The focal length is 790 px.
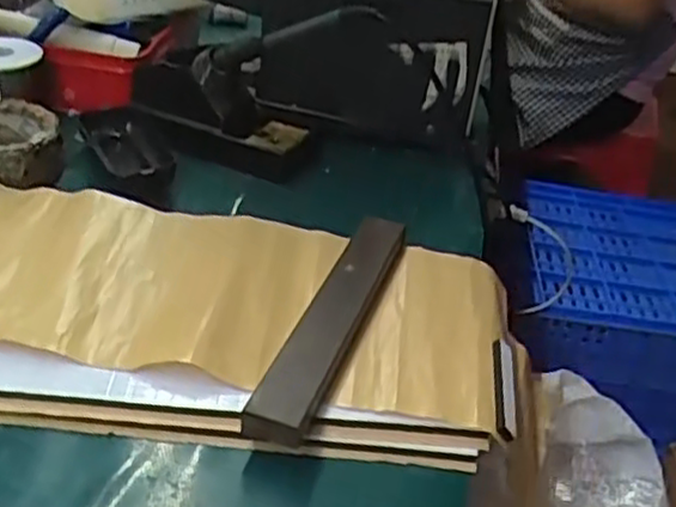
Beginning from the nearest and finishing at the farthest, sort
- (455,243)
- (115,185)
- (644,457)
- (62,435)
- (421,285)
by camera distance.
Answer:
1. (62,435)
2. (421,285)
3. (115,185)
4. (455,243)
5. (644,457)

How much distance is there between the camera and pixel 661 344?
3.570ft

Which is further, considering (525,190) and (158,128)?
(525,190)

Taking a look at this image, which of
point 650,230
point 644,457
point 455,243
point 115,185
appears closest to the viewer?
point 115,185

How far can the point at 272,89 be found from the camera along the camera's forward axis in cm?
65.8

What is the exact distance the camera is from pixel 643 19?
4.310 feet

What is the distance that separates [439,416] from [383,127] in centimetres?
32.8

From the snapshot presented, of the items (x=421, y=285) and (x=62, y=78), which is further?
(x=62, y=78)

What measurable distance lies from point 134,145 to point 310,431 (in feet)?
1.07

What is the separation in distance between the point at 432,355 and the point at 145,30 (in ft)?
1.48

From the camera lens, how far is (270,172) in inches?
24.50

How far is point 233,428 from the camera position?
1.309 ft

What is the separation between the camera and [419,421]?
1.332ft

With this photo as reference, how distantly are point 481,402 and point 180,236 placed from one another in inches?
8.71

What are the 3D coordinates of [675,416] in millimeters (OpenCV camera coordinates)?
(475, 230, 1133)

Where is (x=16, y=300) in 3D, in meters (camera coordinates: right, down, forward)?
(-0.180, 0.026, 0.438)

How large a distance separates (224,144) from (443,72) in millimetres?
188

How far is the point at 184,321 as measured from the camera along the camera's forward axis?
1.446ft

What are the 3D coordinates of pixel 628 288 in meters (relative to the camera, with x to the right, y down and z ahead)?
(0.410, 0.050, 1.135)

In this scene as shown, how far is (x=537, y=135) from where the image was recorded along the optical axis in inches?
54.61

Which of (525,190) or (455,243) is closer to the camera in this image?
(455,243)

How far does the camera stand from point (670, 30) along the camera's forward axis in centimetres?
135.4

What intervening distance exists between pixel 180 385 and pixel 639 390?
869mm
